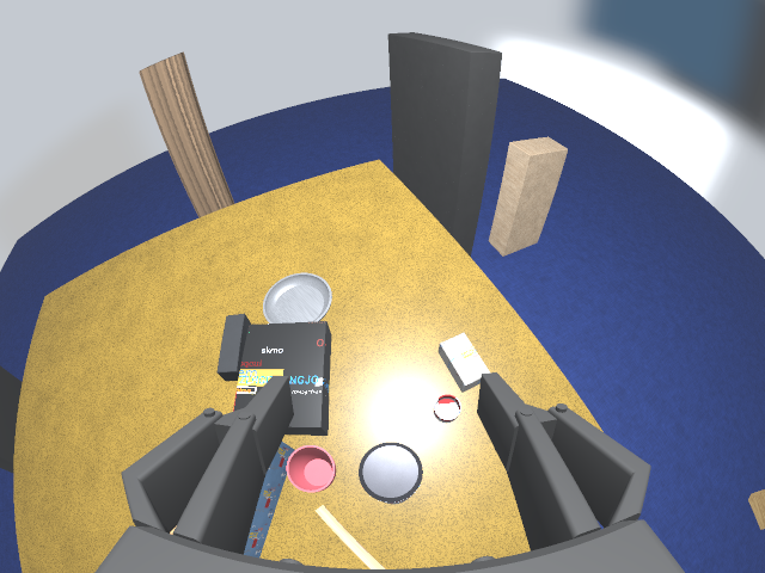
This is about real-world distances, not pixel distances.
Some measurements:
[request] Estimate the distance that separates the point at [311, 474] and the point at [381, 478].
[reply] 16.0 centimetres
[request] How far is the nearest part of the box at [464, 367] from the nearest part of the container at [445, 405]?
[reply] 1.6 centimetres
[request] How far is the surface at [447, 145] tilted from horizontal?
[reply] 90 deg
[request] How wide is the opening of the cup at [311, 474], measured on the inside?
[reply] 5.1 centimetres
